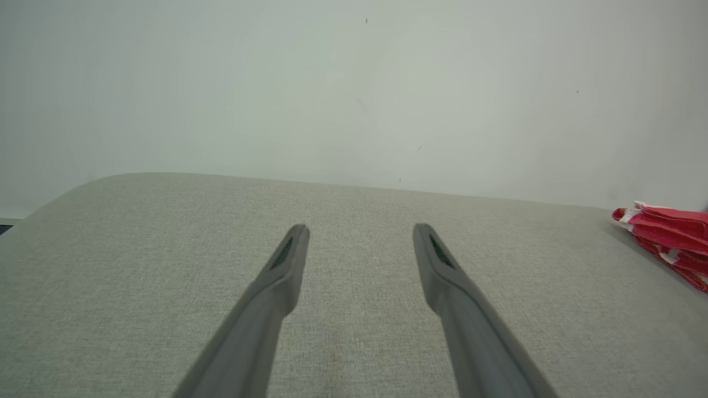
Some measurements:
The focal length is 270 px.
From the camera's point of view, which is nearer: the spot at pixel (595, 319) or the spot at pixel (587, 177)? The spot at pixel (595, 319).
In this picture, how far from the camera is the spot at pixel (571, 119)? ~671 mm.
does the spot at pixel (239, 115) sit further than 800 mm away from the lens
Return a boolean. False
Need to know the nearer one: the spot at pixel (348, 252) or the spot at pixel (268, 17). The spot at pixel (348, 252).
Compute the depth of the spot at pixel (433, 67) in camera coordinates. ~577 mm.
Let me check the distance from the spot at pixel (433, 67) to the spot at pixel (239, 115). ~428 mm.
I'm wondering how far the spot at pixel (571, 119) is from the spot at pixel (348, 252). ~740 mm.
